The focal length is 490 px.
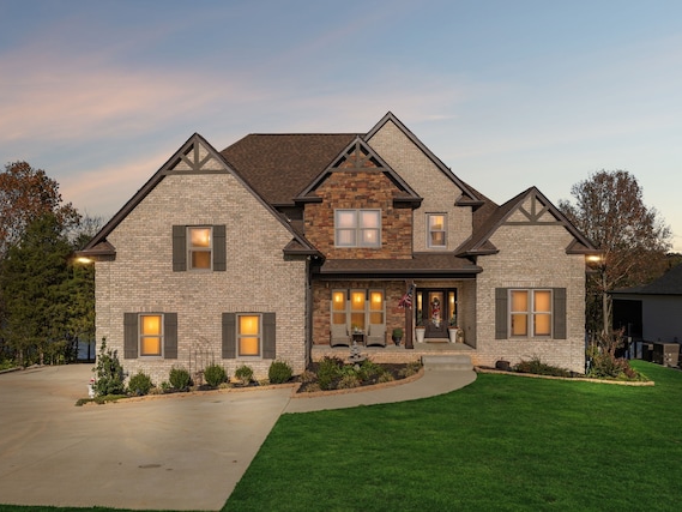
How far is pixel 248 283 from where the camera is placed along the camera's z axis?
18.2m

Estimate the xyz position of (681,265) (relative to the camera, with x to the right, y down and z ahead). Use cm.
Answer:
(2094, 59, 2989)

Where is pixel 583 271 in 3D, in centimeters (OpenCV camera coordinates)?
(999, 64, 2010)

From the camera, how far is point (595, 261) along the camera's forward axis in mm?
39258

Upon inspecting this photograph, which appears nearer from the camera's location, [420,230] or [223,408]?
[223,408]

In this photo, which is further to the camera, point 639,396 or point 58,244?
point 58,244

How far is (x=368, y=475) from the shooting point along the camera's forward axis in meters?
8.53

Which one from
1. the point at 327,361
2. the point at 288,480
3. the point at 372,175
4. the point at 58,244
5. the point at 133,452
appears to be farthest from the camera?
the point at 58,244

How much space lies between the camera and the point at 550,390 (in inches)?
628

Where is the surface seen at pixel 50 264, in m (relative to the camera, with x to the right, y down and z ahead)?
(-15.21, 0.44, 25.93)

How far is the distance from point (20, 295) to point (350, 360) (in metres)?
18.7

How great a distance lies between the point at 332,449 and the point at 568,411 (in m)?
7.12

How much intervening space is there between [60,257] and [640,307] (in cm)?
3535

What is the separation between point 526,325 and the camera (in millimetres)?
20304

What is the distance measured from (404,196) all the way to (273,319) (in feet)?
25.7

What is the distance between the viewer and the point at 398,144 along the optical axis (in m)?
23.6

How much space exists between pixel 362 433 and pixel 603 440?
5.30 meters

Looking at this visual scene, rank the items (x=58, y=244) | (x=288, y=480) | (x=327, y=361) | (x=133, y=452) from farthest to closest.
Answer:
(x=58, y=244), (x=327, y=361), (x=133, y=452), (x=288, y=480)

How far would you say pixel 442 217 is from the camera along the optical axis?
2325 cm

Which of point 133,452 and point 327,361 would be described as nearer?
point 133,452

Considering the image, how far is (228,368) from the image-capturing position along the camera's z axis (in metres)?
18.1

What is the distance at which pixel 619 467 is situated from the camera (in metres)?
9.12

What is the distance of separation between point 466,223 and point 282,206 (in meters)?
8.69
